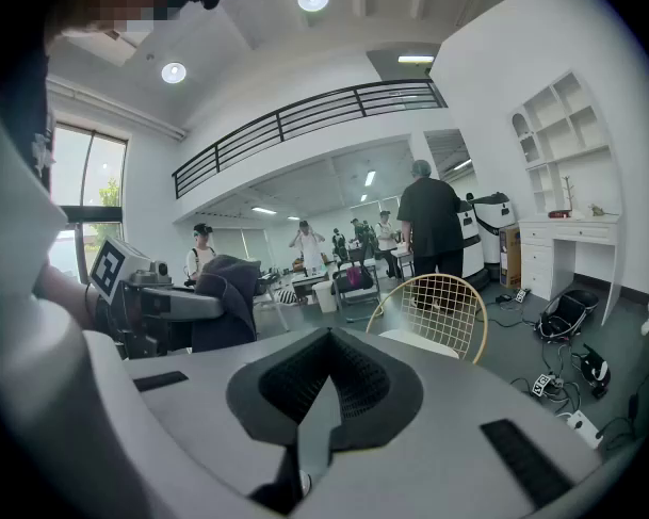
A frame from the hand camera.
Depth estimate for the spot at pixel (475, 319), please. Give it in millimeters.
1106
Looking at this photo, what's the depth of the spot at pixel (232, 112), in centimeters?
241.6
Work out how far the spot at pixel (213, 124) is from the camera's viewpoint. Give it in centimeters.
250.7
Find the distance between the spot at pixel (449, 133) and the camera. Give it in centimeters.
194.2
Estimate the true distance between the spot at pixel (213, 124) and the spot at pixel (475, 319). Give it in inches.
214.5
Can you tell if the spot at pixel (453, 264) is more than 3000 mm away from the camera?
Nope.
